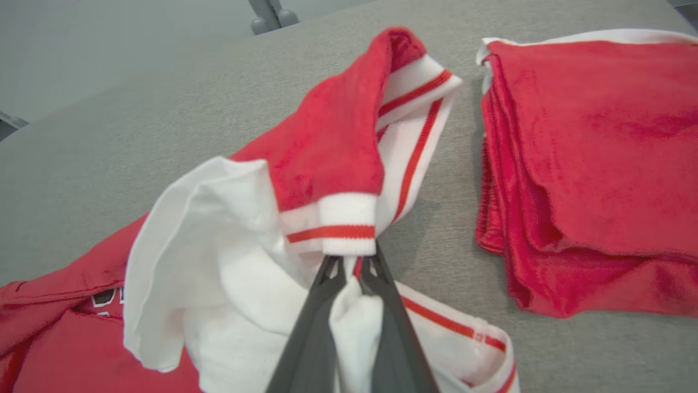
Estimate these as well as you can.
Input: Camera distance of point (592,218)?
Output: 0.118 metres.
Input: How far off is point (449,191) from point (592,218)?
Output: Best guess: 0.083 metres.
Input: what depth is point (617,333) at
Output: It's roughly 0.136 metres from the lens.
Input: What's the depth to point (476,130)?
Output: 0.202 metres.
